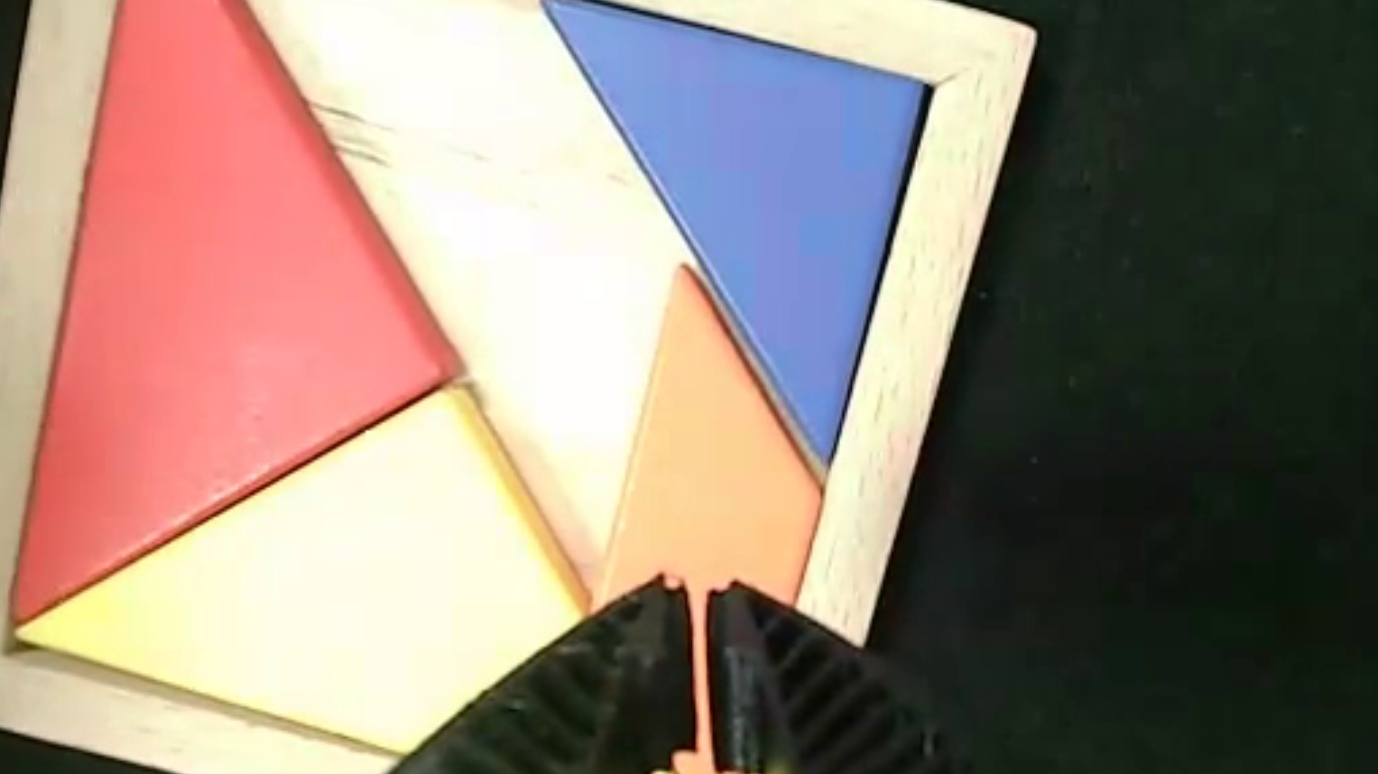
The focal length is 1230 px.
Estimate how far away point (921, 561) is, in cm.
16.5
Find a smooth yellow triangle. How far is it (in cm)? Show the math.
Pixel: (385, 580)
Edge pixels: (239, 505), (375, 745)
Size in the image = √((375 − 239)² + (745 − 505)²) = 276 px
True size ≈ 3.8 cm
Depth = focal length × true size ÷ size in the image = 1230 × 3.8 ÷ 276 = 16.9 cm
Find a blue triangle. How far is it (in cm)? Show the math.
Pixel: (772, 147)
Edge pixels: (683, 232), (923, 90)
Size in the image = √((923 − 683)² + (232 − 90)²) = 279 px
True size ≈ 3.5 cm
Depth = focal length × true size ÷ size in the image = 1230 × 3.5 ÷ 279 = 15.4 cm
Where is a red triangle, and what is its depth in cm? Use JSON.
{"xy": [247, 323], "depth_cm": 16.2}
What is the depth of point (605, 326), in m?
0.16
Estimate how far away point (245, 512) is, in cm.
16.7
